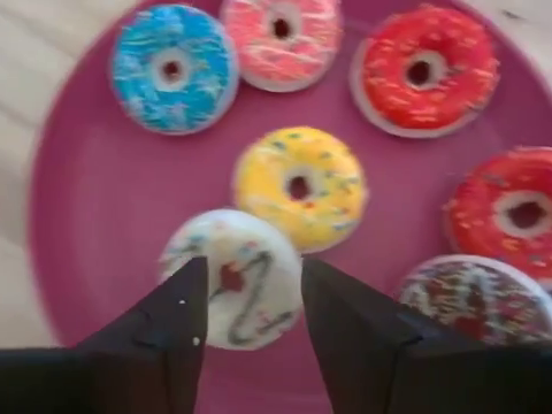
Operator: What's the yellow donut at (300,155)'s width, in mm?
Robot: around 47 mm
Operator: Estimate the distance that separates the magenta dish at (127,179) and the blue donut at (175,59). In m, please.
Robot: around 0.052 m
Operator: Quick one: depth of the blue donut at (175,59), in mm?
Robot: around 141 mm
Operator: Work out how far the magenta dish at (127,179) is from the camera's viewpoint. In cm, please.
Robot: around 15.6 cm
